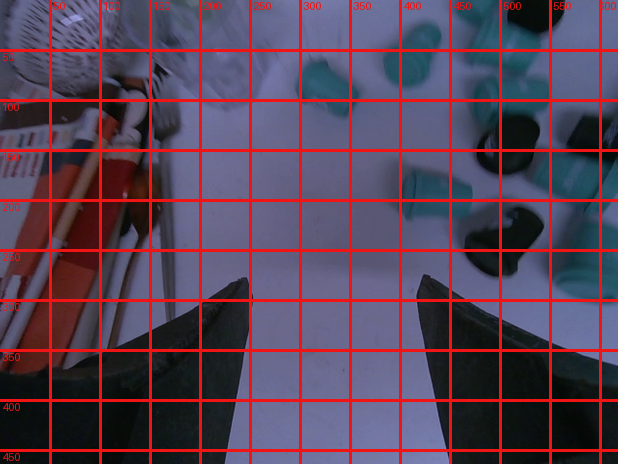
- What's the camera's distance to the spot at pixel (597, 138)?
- 0.236m
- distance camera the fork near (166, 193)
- 0.319m
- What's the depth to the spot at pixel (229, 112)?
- 0.329m
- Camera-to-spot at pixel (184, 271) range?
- 0.304m
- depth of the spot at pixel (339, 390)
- 0.259m
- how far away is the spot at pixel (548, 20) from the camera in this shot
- 0.266m
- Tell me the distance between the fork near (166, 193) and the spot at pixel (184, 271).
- 0.069m
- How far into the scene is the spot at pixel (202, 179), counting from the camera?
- 0.320m
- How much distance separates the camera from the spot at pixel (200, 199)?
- 0.316m
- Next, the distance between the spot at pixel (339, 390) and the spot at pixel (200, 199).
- 0.185m
